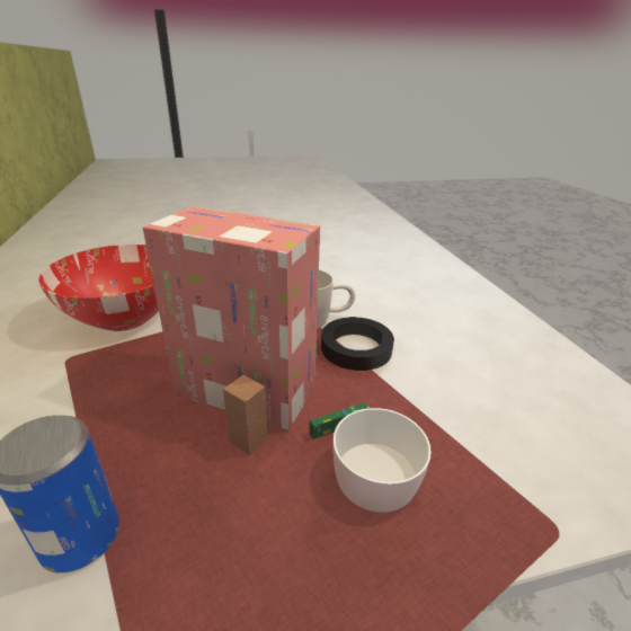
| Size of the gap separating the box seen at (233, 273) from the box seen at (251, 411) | 0.01 m |
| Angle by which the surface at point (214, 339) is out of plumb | 0 degrees |
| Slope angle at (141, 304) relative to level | 68 degrees |
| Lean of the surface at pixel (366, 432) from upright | 8 degrees |
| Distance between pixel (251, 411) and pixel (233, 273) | 0.15 m |
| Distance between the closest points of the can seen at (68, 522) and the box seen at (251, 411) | 0.13 m |
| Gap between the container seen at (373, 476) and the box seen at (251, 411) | 0.08 m |
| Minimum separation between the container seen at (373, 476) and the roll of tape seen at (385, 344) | 0.13 m |
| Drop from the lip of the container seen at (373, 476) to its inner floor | 0.05 m |
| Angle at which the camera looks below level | 31 degrees |
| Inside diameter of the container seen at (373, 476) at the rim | 0.09 m |
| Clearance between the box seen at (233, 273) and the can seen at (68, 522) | 0.15 m |
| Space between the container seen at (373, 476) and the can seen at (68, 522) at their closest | 0.20 m |
